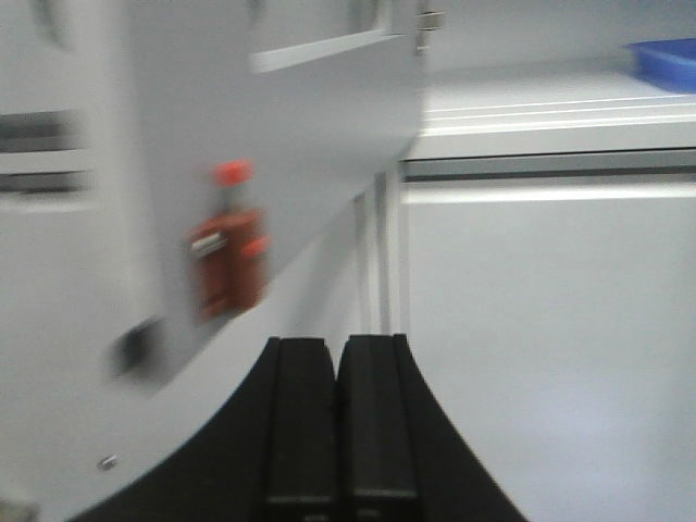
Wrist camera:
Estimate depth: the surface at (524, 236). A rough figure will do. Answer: Roughly 552 mm.
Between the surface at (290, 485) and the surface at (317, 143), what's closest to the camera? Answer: The surface at (290, 485).
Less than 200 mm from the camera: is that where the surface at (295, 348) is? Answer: Yep.
